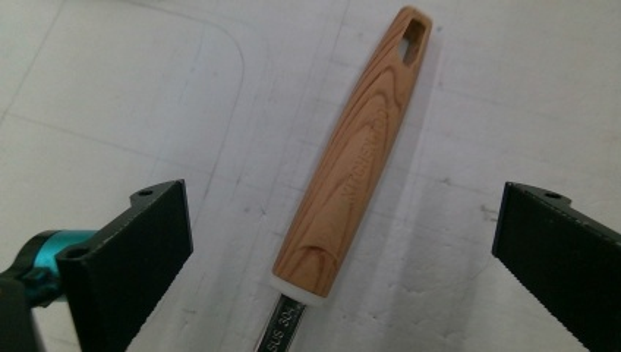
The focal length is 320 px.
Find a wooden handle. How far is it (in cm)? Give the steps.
Pixel: (343, 181)
Opposite edges: (331, 137), (386, 161)
Apparent size = √((386 − 331)² + (161 − 137)²) = 60 px
Actual size ≈ 2.1 cm
Distance from the camera = focal length × actual size ÷ apparent size = 320 × 2.1 ÷ 60 = 11.2 cm
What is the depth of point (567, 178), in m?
0.123
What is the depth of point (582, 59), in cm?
13.3
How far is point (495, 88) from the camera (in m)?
0.132
